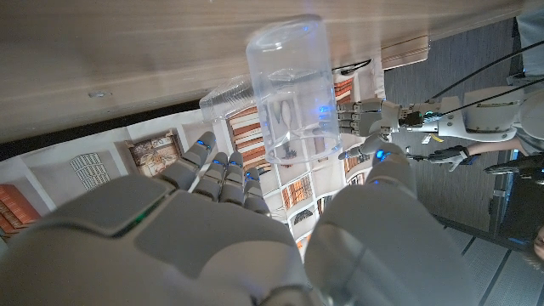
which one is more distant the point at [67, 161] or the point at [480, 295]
the point at [480, 295]
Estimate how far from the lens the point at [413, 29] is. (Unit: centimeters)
31 centimetres
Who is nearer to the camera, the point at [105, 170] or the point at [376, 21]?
the point at [376, 21]
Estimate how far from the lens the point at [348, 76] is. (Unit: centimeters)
94 centimetres
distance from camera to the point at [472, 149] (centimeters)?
132 centimetres
